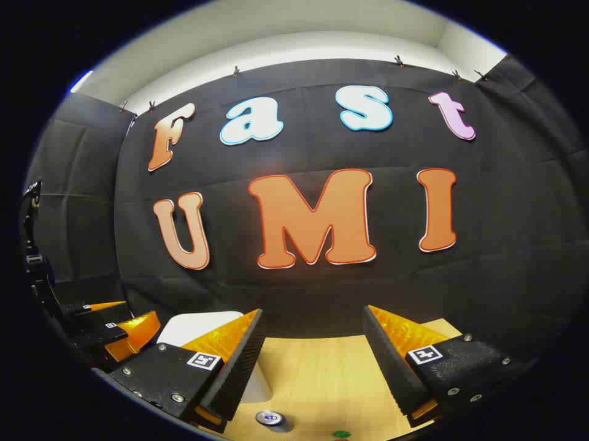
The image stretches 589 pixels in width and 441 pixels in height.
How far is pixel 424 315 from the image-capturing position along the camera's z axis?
646 mm

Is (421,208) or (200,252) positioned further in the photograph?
(200,252)

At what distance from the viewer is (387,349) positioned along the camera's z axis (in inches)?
3.05

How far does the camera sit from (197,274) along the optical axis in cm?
70.7

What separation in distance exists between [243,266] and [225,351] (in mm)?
622

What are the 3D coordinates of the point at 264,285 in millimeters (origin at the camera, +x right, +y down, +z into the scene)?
(-111, 266, 681)

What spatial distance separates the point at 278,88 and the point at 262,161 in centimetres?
38.4

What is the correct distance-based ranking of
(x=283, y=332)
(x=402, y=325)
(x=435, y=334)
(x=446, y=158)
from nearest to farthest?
1. (x=435, y=334)
2. (x=402, y=325)
3. (x=446, y=158)
4. (x=283, y=332)

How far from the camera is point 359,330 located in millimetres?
682

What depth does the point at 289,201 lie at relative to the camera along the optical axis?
63.4 cm

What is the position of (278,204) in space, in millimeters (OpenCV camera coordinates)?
(-51, -58, 639)

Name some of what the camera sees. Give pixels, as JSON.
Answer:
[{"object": "small green scrap", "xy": [341, 434]}]

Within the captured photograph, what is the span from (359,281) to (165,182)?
89.5 centimetres

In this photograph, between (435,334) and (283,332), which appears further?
(283,332)

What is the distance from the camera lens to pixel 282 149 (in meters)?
0.643

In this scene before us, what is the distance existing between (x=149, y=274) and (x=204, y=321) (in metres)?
0.517

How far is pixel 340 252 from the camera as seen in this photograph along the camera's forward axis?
0.633m

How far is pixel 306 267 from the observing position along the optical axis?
658mm
